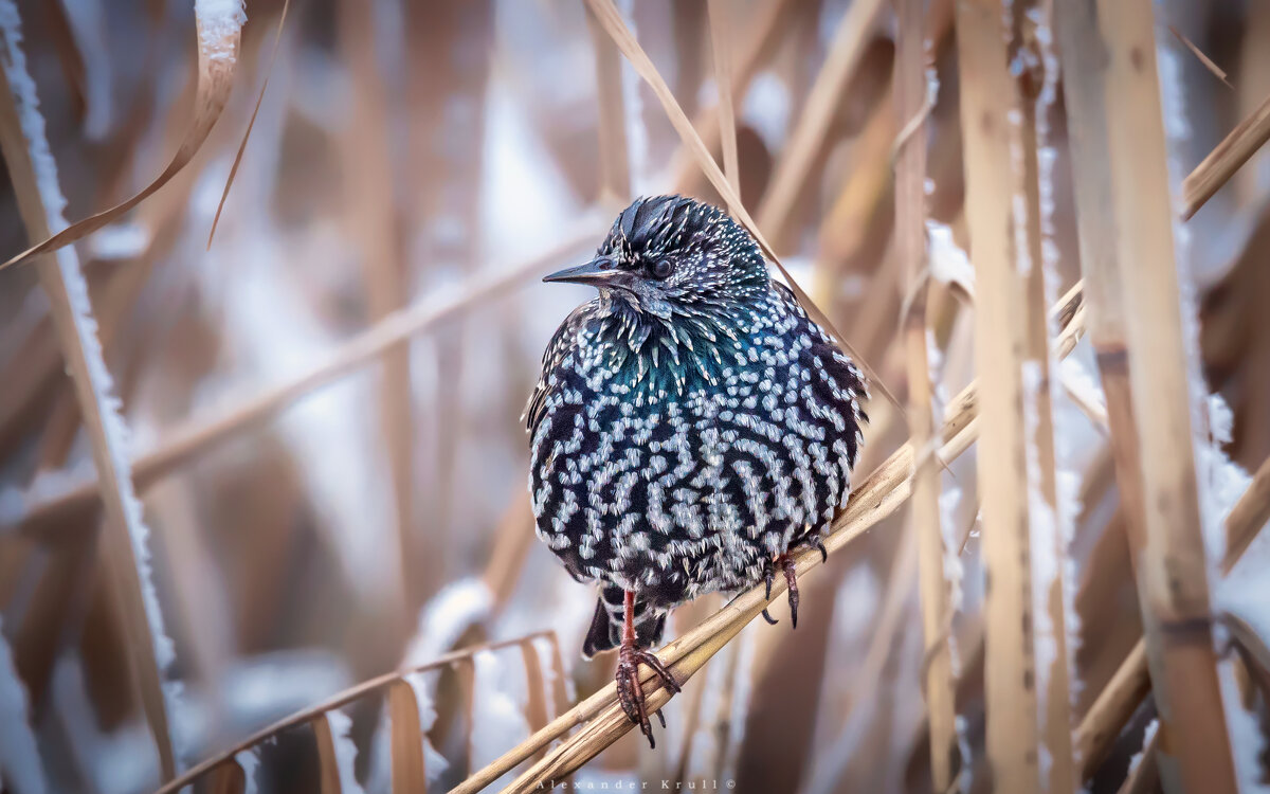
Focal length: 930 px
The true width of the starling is 10 centimeters.
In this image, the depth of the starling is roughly 26 centimeters.
